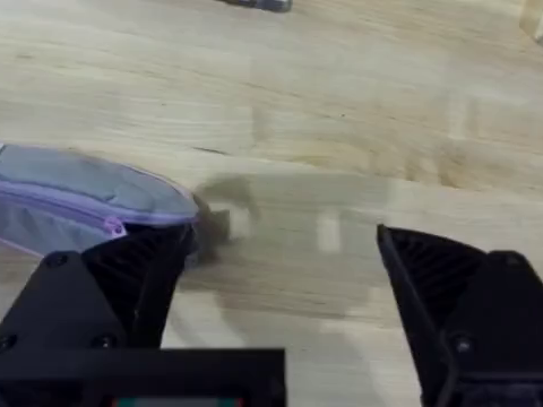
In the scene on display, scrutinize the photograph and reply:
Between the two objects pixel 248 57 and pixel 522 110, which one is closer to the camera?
pixel 248 57

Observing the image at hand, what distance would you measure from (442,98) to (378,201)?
0.391ft

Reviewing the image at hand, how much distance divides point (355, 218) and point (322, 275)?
6.0cm

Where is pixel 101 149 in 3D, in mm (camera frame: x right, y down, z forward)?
(-146, -46, 358)

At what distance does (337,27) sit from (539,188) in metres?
0.251

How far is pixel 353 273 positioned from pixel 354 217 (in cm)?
5.1

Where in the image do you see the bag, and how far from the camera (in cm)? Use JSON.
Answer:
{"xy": [37, 193], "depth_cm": 28.4}

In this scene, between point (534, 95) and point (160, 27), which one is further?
point (534, 95)

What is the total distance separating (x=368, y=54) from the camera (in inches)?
15.22

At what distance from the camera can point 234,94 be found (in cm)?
37.2

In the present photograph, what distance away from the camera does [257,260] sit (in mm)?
370

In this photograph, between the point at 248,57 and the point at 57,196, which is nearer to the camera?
the point at 57,196

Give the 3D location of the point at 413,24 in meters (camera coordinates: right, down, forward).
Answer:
(0.136, -0.173, 0.392)

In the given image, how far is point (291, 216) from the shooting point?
1.226 ft

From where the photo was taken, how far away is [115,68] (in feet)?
1.188

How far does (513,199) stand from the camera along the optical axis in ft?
1.302

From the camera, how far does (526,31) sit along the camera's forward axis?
0.405 meters

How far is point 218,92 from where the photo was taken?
0.371 m
